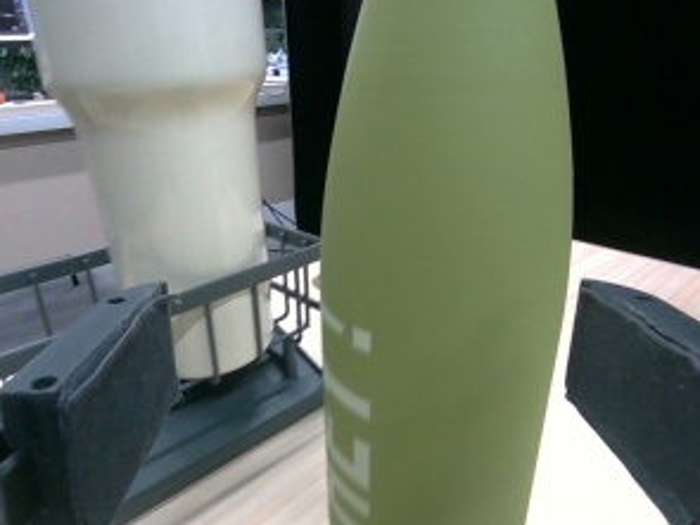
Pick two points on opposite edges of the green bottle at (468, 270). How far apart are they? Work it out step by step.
True size ~ 6.1 cm
Edge pixels: (323, 270), (565, 270)
Size in the image = 565 - 323 = 242 px
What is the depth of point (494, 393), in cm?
13.0
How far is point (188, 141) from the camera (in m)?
0.219
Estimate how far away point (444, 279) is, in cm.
12.0
